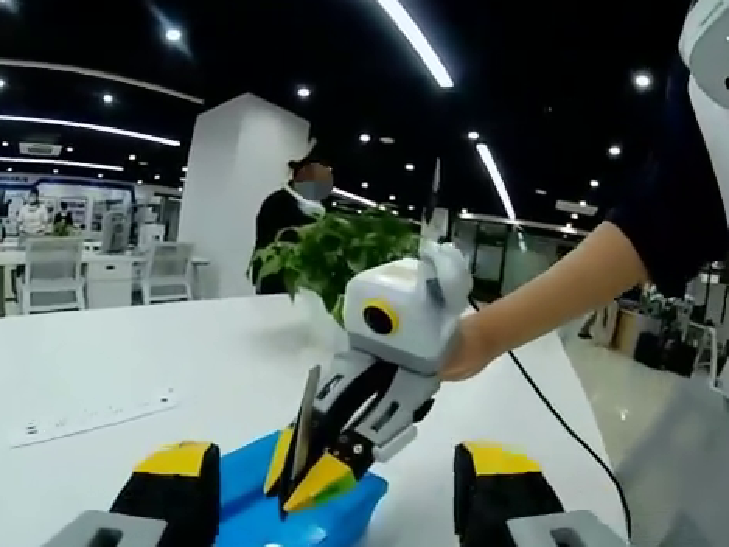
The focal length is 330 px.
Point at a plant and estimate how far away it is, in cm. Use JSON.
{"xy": [319, 255], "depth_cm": 67.2}
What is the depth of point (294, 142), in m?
3.537
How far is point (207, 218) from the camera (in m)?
3.181
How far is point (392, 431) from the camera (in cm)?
18.7
